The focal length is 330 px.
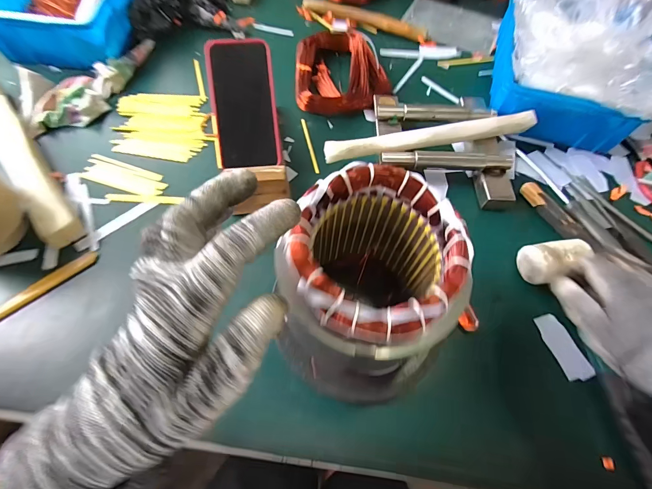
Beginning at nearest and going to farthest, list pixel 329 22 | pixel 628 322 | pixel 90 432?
1. pixel 90 432
2. pixel 628 322
3. pixel 329 22

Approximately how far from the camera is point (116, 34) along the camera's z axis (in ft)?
1.850

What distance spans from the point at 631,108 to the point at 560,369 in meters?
0.331

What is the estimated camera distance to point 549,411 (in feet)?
1.204

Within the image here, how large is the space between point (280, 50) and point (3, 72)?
50.2 cm

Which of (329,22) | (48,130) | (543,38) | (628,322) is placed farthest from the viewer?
(329,22)

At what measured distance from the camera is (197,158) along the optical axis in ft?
1.626

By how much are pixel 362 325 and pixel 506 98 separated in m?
0.441

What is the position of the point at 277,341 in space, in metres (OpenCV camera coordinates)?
(-0.053, 0.106, 0.365)

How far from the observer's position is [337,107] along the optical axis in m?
0.551

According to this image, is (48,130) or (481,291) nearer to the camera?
(481,291)

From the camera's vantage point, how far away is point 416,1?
2.237 feet

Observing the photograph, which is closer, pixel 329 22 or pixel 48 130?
pixel 48 130

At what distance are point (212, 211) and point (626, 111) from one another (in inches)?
20.45

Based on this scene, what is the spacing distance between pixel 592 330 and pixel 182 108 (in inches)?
23.69

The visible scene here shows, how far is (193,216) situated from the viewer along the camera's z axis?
0.567ft

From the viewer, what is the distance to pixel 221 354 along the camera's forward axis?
0.505ft

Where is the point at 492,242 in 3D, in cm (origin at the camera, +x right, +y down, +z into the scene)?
(21.8, -0.3, 43.7)

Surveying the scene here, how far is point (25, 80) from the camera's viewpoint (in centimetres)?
50.5

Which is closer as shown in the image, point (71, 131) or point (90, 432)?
point (90, 432)

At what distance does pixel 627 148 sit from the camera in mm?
517

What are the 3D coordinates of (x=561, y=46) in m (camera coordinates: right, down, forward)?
(0.298, -0.251, 0.422)

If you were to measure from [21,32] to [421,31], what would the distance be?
67.3 centimetres
